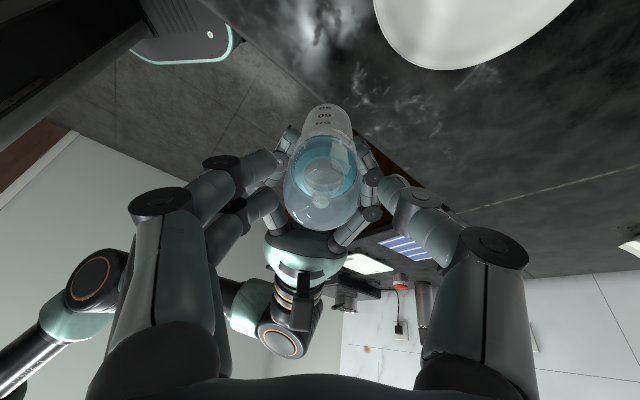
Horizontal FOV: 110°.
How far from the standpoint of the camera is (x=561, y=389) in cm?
70.5

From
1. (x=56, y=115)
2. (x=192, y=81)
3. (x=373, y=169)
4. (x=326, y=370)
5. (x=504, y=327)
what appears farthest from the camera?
(x=56, y=115)

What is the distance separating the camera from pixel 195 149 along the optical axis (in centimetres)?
167.0

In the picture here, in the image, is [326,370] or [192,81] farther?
[326,370]

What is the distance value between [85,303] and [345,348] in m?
1.404

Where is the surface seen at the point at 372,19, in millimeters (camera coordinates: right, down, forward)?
(61, -210, 261)

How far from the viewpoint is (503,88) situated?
0.305 meters

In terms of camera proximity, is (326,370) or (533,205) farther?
(326,370)

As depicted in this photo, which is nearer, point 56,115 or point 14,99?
point 14,99

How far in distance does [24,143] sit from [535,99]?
8.462 feet

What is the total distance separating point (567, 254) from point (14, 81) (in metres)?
1.458

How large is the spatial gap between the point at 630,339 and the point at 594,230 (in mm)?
413

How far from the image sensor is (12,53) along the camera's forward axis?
47.3 centimetres

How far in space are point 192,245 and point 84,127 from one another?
2.357 m

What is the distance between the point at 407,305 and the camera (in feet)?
3.950

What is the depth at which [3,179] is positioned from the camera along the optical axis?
4.562 feet

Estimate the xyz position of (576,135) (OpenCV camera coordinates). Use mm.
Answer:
(397, -100, 348)

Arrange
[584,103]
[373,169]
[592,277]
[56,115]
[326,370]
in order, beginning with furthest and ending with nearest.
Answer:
[56,115], [326,370], [592,277], [584,103], [373,169]

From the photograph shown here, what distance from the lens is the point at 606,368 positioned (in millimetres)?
660

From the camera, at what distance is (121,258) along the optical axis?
35.6 centimetres

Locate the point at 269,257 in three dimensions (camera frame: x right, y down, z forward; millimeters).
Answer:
(-51, 58, 228)

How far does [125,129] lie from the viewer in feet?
5.217
